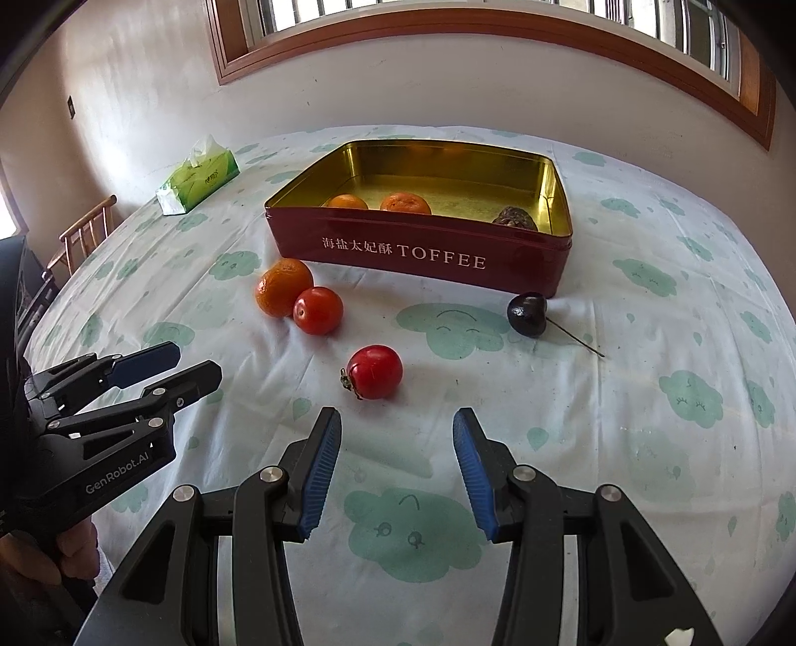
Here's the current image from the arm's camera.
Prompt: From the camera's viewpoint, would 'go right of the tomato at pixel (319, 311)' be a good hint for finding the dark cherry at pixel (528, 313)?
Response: yes

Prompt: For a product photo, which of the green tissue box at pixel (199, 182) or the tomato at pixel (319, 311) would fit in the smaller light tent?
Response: the tomato

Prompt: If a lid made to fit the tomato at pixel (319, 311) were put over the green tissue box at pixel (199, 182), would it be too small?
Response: yes

